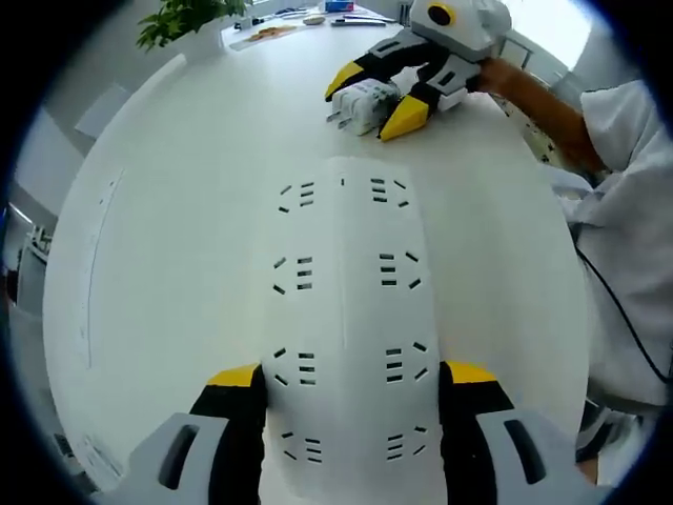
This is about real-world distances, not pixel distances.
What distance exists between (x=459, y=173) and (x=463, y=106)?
13.0cm

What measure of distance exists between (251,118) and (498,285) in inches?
10.97

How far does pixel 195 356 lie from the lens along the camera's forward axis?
11.9 centimetres

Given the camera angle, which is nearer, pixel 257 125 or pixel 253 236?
pixel 253 236

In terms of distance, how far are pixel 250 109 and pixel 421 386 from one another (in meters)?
0.296

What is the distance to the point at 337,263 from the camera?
0.346 ft

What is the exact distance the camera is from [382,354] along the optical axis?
0.310 feet

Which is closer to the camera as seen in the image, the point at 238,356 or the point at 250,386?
the point at 250,386

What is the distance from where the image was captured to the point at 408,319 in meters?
0.102

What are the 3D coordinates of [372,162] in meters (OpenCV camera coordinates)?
(0.017, -0.061, 0.128)

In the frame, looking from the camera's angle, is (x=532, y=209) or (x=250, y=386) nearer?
(x=250, y=386)

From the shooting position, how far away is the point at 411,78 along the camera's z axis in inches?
8.45

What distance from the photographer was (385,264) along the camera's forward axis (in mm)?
108

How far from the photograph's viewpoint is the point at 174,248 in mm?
144

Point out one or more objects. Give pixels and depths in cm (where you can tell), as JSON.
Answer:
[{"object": "potted plant", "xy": [184, 16]}, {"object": "charger", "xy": [363, 105], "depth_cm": 14.8}, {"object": "white power strip", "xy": [347, 295], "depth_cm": 10.1}, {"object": "white desk", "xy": [179, 242], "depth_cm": 14.5}]

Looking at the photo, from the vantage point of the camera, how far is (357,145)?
16.6 cm

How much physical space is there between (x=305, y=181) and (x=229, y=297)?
0.291ft

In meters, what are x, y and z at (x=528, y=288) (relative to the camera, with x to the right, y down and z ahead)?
(0.141, 0.021, 0.129)
